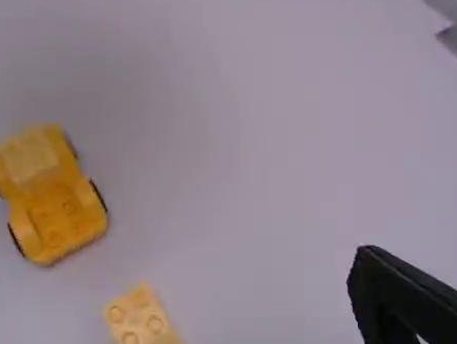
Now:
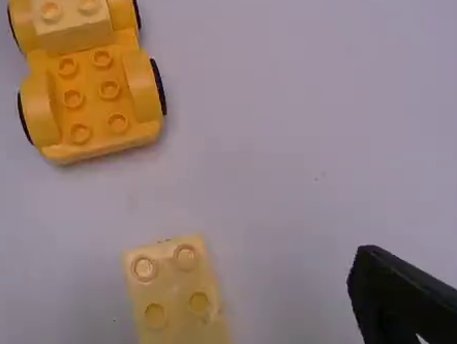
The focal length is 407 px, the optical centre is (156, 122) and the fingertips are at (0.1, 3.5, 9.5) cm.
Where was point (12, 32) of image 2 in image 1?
out of view
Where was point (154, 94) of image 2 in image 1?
[97, 202]
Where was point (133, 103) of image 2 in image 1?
[85, 211]
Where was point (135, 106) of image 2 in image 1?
[87, 213]
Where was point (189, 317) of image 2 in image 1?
[150, 334]
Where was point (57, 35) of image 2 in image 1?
[26, 181]
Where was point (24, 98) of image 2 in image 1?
[13, 225]
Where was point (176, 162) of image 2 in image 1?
[122, 242]
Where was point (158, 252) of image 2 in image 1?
[123, 300]
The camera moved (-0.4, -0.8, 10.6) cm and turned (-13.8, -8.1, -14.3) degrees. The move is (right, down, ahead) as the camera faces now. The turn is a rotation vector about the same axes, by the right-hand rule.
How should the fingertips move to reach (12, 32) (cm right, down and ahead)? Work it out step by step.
Same point in image 1: out of view, so can't triangulate
Estimated depth ≈ 19.4 cm
Right of the camera = (x - centre x) * depth / focal length = (12 - 156) * 19.4 / 407 = -6.9 cm
Down from the camera = (y - centre y) * depth / focal length = (32 - 122) * 19.4 / 407 = -4.3 cm
Offset = (right, down, depth) - fingertips = (-6.9, -4.3, 19.4) - (0.1, 3.5, 9.5) = (-7.0, -7.8, 9.9) cm
Between the fingers? no
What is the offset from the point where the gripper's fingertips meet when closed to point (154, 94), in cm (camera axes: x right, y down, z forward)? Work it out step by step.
Same point in image 1: (97, 202)
Lens distortion: small
With the camera's turn undone = (97, 202) rotated by (13.8, 8.1, 14.3) degrees = (150, 94)
Shift in x = 150 - 154 = -4 px, too small to triangulate
Estimated depth ≈ 16.9 cm
Right of the camera = (x - centre x) * depth / focal length = (154 - 156) * 16.9 / 407 = -0.1 cm
Down from the camera = (y - centre y) * depth / focal length = (94 - 122) * 16.9 / 407 = -1.2 cm
Offset = (right, down, depth) - fingertips = (-0.1, -1.2, 16.9) - (0.1, 3.5, 9.5) = (-0.2, -4.7, 7.4) cm
Between the fingers? no
